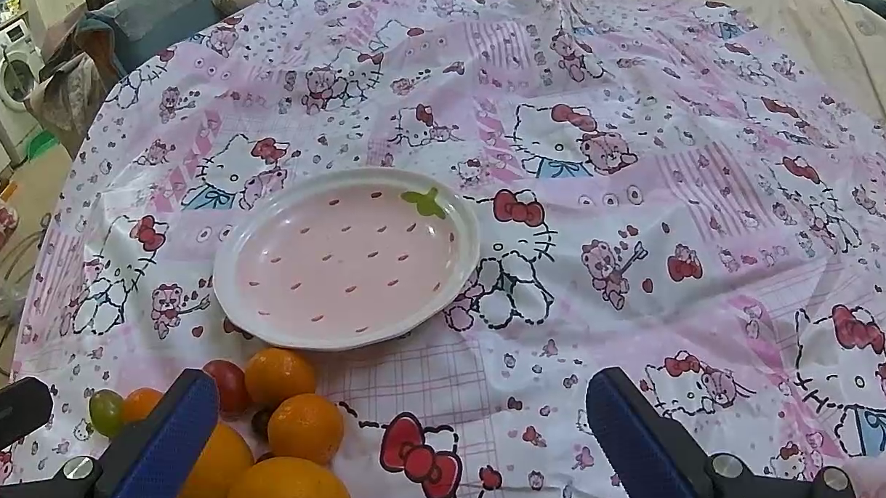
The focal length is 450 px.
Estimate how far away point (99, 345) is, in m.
0.281
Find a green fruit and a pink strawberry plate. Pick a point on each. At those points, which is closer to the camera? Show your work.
Green fruit: pixel (107, 416), depth ≈ 23.1 cm
Pink strawberry plate: pixel (349, 259), depth ≈ 35.0 cm
Depths: 23.1 < 35.0
Closer: green fruit
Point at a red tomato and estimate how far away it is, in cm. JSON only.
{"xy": [228, 377], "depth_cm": 25.6}
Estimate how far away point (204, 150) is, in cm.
46.8
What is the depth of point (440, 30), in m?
0.559
